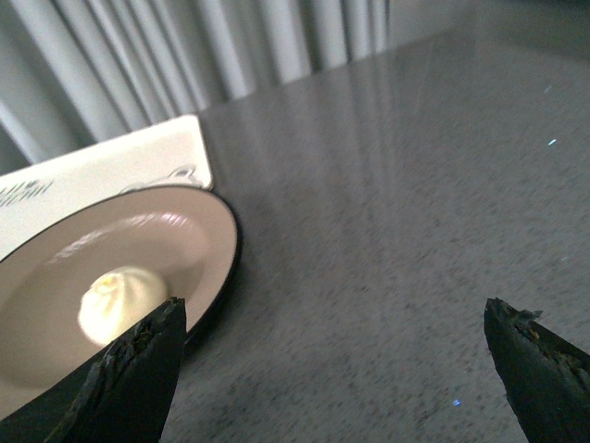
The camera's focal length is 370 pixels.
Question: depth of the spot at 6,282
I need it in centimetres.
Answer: 29.3 cm

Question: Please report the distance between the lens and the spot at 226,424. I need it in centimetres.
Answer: 21.6 cm

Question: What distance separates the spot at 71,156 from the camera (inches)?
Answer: 22.7 in

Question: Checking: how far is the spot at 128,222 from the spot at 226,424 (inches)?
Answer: 8.2 in

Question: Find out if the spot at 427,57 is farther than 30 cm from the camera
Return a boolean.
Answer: true

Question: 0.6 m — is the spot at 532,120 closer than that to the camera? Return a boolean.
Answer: true

